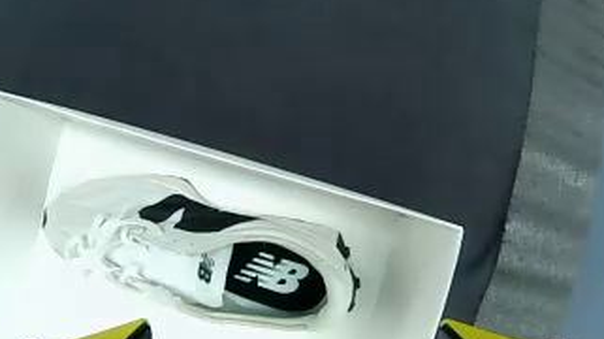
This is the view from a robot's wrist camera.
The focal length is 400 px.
> I'd like to know the width of the boxed shoe. [mm] No need to be exact. Format: JSON
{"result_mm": 81}
> Where along the depth axis is the boxed shoe, counting from the camera in mm? No need to be exact. Format: JSON
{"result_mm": 285}
